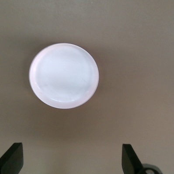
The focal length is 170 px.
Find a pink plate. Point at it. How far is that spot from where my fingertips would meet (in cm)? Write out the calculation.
Where the fingertips would meet: at (73, 148), depth ~ 16.4 cm
Pink plate: at (63, 76), depth ~ 46.8 cm
Forward = object depth - fingertip depth = 46.8 - 16.4 = 30.4 cm
Right of the fingertips ~ -4.7 cm
Down from the fingertips ~ -8.8 cm
Straight-line distance = sqrt(forward**2 + right**2 + down**2) = sqrt(30.4**2 + (-4.7)**2 + (-8.8)**2) = 32.0 cm
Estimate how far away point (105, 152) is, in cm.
57.7
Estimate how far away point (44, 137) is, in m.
0.533
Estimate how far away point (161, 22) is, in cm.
44.5
